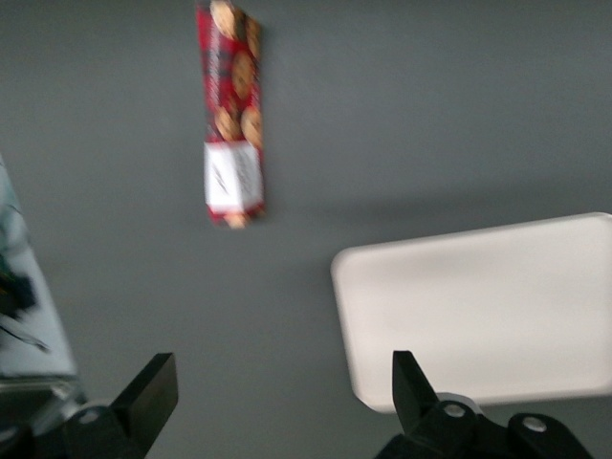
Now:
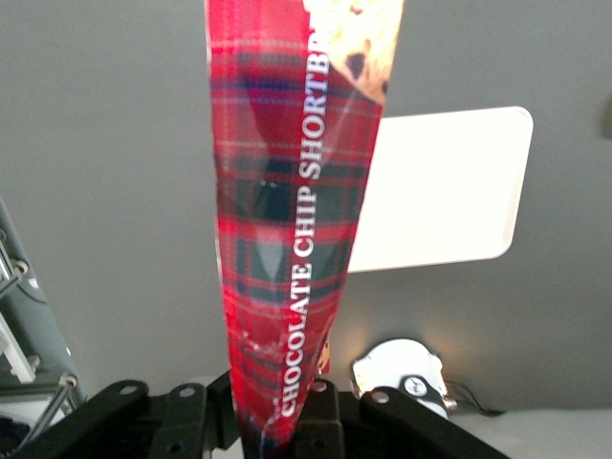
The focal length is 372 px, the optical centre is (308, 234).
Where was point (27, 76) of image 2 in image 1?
[67, 204]
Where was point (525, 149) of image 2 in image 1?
[596, 255]
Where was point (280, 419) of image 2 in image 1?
moved
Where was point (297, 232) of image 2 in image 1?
moved
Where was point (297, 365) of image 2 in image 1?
moved
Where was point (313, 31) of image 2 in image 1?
moved
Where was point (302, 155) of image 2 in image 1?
moved
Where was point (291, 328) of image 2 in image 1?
moved
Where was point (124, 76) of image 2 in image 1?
[149, 199]
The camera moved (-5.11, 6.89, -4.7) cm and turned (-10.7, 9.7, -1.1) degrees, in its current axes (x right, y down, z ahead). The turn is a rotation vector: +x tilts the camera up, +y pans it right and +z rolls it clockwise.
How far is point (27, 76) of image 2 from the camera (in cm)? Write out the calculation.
In image 1: (67, 204)
Lens distortion: small
With the camera's turn undone = (67, 204) rotated by (10.7, -9.7, 1.1) degrees = (-45, 116)
Disparity in x = -45 − 27 = -72 px
Pixels from centre = -45 − 308 = -353 px
Depth = (focal length × move right − pixels from centre × move ahead) / disparity = (372 × (-5.11) − (-353) × (-4.7)) / (-72) = (-1900.92 − 1659.1) / (-72) = -3560.02 / (-72) = 49.4 cm
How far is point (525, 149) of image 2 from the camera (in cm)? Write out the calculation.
In image 1: (596, 255)
Lens distortion: small
With the camera's turn undone = (596, 255) rotated by (10.7, -9.7, 1.1) degrees = (508, 191)
Disparity in y = 191 − 149 = 42 px
Pixels from centre = 191 − 234 = -43 px
Depth = (focal length × move down − pixels from centre × move ahead) / disparity = (372 × 6.89 − (-43) × (-4.7)) / 42 = (2563.08 − 202.1) / 42 = 2360.98 / 42 = 56.2 cm
